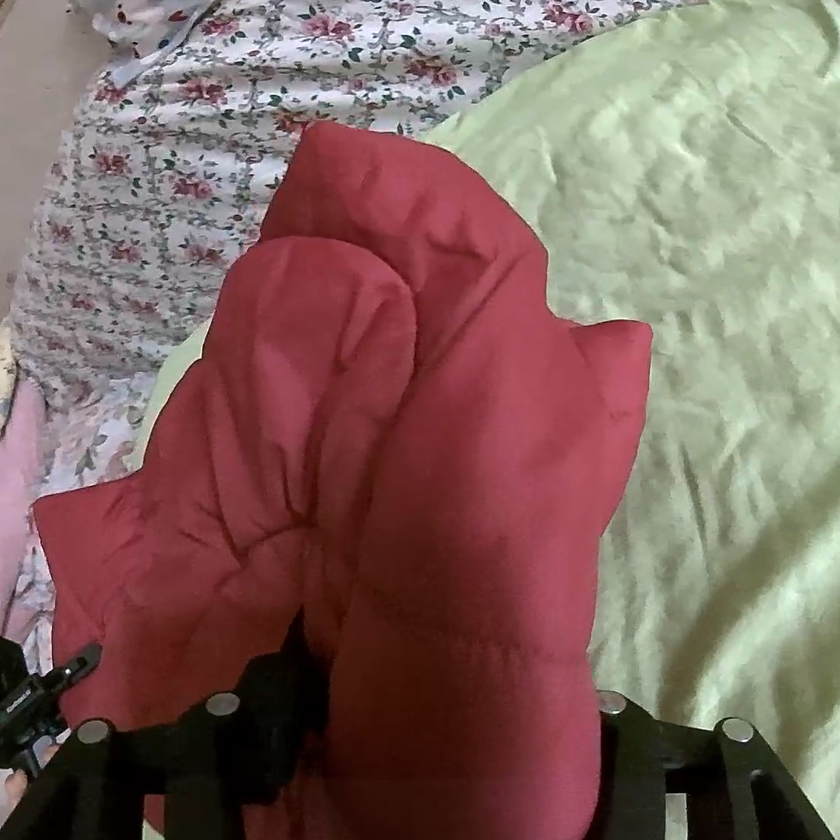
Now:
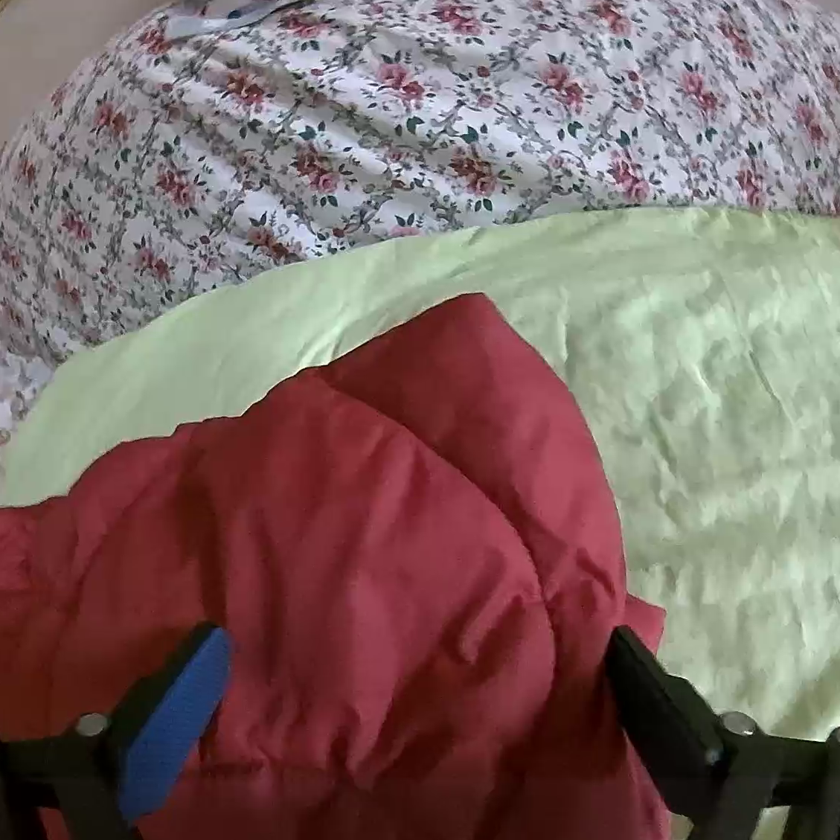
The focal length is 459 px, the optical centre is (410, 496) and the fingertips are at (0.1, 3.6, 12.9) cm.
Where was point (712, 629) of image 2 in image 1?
[743, 358]
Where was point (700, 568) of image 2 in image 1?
[714, 303]
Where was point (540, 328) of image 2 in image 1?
[527, 166]
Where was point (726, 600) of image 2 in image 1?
[752, 326]
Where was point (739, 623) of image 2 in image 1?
[772, 346]
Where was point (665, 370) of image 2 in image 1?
[645, 155]
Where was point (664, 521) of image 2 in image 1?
[671, 276]
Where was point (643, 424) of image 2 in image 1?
[634, 205]
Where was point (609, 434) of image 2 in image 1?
[606, 223]
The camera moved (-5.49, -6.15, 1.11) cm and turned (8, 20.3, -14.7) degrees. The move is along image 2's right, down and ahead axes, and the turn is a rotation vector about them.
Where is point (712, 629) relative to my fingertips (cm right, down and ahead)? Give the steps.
Same point in image 1: (743, 358)
Lens distortion: noticeable, but triangulation still works here
Without the rotation = (743, 358) rotated by (-8, -20.3, 14.7) degrees = (547, 496)
Parallax in x = 547 - 712 = -165 px
Pixels from centre = 547 - 410 = 137 px
Depth = (focal length × move right - pixels from centre × move ahead) / parallax = (459 × (-5.49) - 137 × 1.11) / (-165) = (-2519.91 - 152.07) / (-165) = -2671.98 / (-165) = 16.2 cm
Right of the camera ≈ 13.2 cm
Down from the camera ≈ 5.8 cm
From the fingertips = (right, down, depth) - fingertips = (13.2, 5.8, 16.2) - (0.1, 3.6, 12.9) = (13.1, 2.2, 3.3) cm
If I closed now, would that point be between the fingertips? no
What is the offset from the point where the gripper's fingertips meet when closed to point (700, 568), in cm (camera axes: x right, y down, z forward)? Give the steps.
Same point in image 1: (714, 303)
Lens distortion: too large to triangulate
Depth ≈ 18.0 cm
Right of the camera ≈ 13.4 cm
Down from the camera ≈ 3.3 cm
From the fingertips = (right, down, depth) - fingertips = (13.4, 3.3, 18.0) - (0.1, 3.6, 12.9) = (13.3, -0.3, 5.1) cm
If I closed now, would that point be between the fingertips? no
